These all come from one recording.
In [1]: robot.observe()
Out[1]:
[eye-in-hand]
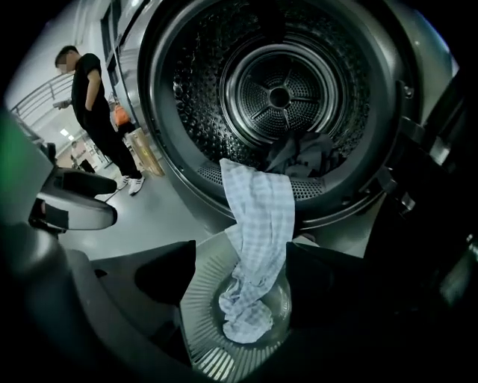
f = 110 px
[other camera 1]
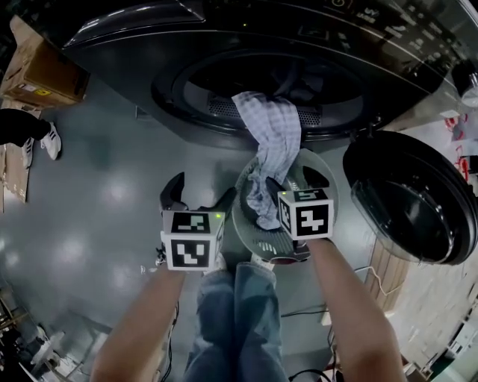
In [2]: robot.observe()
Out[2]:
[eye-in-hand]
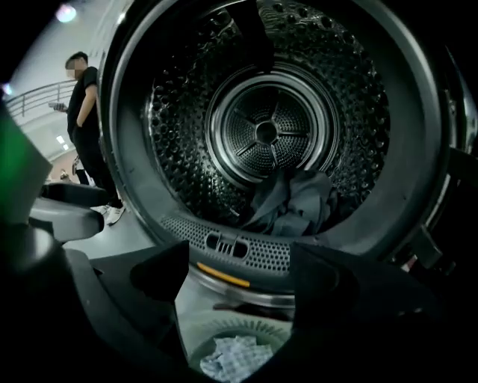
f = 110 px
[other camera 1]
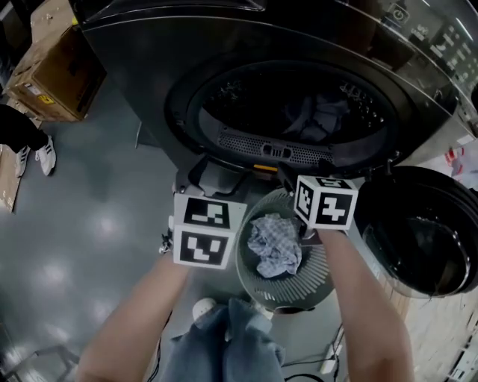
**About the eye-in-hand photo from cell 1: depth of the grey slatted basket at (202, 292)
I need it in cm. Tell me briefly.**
23.9 cm from the camera.

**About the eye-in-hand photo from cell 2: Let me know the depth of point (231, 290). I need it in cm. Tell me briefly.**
About 16.6 cm.

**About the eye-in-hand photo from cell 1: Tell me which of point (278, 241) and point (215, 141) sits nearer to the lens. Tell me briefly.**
Looks like point (278, 241).

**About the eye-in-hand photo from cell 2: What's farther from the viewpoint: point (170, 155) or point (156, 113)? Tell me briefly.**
Point (170, 155) is the farther one.

